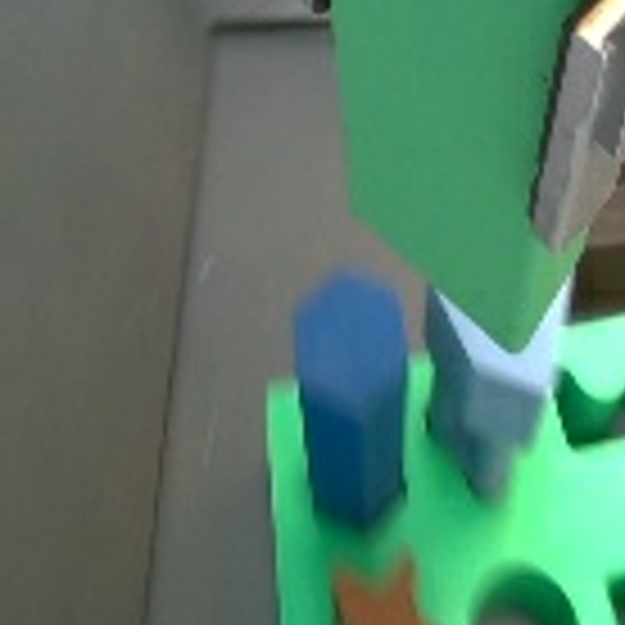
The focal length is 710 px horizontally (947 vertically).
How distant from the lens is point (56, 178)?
0.431 m

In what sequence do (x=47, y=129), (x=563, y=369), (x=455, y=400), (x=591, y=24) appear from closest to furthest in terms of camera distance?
(x=591, y=24) < (x=455, y=400) < (x=563, y=369) < (x=47, y=129)

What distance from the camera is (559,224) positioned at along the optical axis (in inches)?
5.72

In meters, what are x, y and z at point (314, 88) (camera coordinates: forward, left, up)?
(0.562, -0.003, 0.135)

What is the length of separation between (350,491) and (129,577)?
138 mm

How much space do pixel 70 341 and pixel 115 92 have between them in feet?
0.471

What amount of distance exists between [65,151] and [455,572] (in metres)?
0.290

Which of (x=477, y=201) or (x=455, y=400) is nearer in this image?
(x=477, y=201)

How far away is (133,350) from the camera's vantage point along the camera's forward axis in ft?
1.435

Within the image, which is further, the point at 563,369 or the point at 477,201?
the point at 563,369

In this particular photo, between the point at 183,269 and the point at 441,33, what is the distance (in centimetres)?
36.4

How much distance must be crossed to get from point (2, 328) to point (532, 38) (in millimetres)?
324

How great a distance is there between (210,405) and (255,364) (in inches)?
1.31

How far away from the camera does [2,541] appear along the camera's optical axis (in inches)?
13.92

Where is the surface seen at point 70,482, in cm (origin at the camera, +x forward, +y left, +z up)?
(38.6, 12.2, -6.4)

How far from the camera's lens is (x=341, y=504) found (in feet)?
1.122

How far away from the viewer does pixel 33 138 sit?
1.404 feet

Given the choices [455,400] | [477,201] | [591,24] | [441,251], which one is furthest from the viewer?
[455,400]

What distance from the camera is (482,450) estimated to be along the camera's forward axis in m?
0.334

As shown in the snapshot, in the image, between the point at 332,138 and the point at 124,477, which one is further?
the point at 332,138

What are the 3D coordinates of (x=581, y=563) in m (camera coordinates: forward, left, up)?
(0.343, -0.132, -0.093)

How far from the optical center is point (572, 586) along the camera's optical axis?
0.339m

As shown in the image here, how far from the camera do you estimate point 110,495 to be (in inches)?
15.78
